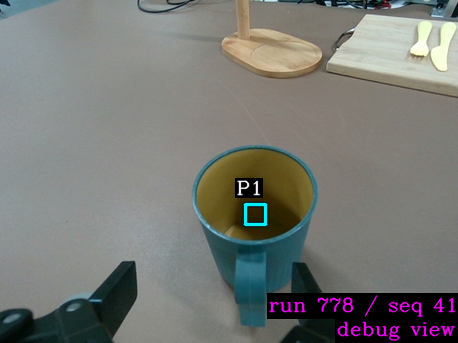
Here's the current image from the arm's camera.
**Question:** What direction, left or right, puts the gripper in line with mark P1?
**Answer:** right

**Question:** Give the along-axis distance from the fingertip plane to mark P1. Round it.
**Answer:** around 0.11 m

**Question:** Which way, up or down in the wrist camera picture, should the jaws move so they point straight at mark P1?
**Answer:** up

